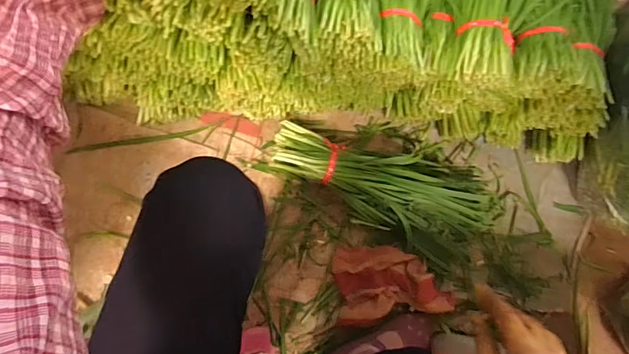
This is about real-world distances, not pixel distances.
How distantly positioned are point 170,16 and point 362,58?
300 millimetres

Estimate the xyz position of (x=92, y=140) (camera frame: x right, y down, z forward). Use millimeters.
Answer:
(-430, -70, 803)

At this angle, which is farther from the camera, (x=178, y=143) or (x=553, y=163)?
(x=553, y=163)

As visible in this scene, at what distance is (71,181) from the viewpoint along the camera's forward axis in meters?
0.782

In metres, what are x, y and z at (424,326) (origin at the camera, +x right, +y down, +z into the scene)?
(0.218, 0.297, 0.820)

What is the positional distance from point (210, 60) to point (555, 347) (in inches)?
23.21

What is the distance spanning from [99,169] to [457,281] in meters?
0.748

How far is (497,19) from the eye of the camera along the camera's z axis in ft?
2.304

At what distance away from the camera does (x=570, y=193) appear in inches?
35.73

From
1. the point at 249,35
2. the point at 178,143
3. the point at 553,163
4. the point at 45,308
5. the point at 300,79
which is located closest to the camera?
the point at 45,308

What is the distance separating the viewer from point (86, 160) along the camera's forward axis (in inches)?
31.09

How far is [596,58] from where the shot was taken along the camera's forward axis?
2.446ft

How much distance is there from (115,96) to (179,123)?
0.399 feet

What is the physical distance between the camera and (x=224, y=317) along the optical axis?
1.428ft

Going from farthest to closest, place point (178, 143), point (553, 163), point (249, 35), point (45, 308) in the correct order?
1. point (553, 163)
2. point (178, 143)
3. point (249, 35)
4. point (45, 308)

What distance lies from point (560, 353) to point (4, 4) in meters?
0.553

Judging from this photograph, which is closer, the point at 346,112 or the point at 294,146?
the point at 294,146

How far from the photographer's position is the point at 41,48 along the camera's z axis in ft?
0.886

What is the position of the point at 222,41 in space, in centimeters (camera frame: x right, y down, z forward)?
(-14.5, -21.3, 65.1)

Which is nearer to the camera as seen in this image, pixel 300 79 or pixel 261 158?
pixel 300 79

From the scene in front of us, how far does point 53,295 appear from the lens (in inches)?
8.00

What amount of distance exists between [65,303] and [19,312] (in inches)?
1.07

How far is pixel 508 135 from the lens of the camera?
2.794ft
